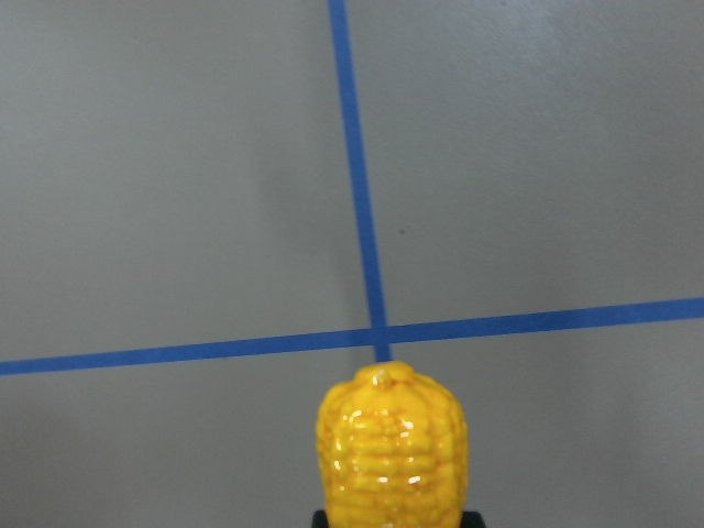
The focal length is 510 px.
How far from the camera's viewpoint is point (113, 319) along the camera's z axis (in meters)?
0.369

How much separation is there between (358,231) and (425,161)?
59mm

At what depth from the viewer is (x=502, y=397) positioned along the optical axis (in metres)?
0.298

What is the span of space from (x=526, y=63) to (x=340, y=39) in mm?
112

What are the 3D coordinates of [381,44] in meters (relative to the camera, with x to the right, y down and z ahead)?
(0.017, -0.132, 0.306)

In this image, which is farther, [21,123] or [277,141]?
[21,123]

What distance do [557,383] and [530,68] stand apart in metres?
0.179

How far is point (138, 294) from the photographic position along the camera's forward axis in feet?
1.187

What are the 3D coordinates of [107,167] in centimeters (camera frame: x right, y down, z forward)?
(-17.6, -6.8, 36.4)

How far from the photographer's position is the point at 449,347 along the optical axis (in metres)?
0.304

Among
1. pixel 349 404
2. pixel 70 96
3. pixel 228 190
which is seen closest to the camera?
pixel 349 404

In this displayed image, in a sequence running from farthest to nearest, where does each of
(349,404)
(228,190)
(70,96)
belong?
(70,96) > (228,190) > (349,404)

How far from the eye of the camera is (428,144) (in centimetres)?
30.2

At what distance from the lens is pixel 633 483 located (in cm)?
28.2

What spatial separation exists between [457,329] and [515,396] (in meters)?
0.051

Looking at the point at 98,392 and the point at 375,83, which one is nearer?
the point at 375,83

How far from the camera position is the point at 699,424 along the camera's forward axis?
0.272 metres

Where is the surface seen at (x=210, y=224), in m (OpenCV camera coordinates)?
(-0.096, -0.025, 0.344)

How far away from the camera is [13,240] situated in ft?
1.283

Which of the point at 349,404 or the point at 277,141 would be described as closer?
the point at 349,404

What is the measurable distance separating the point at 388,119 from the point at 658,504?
26.7 cm

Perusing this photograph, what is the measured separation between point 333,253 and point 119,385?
0.192 meters

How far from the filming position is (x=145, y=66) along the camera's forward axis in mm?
352
